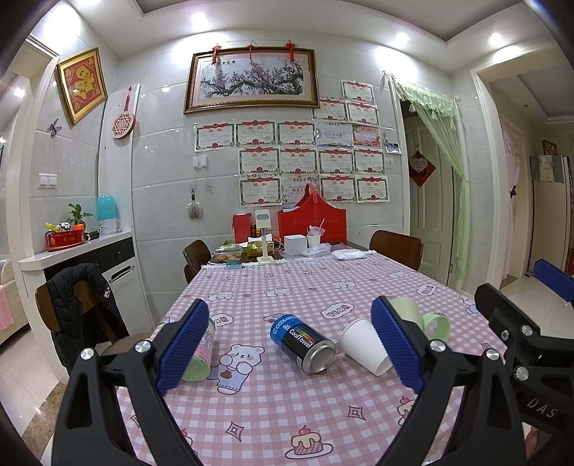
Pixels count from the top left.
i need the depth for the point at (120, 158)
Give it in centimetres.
It's roughly 120.4 cm from the lens.
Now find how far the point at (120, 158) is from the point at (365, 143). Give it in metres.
My estimate is 1.834 m.
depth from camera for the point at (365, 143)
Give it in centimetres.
147.6 cm, roughly.
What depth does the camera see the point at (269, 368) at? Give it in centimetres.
The camera is 32.7 cm from the point at (269, 368).
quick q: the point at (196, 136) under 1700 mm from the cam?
Yes.
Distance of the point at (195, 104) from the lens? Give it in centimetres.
It's roughly 124.5 cm from the lens.
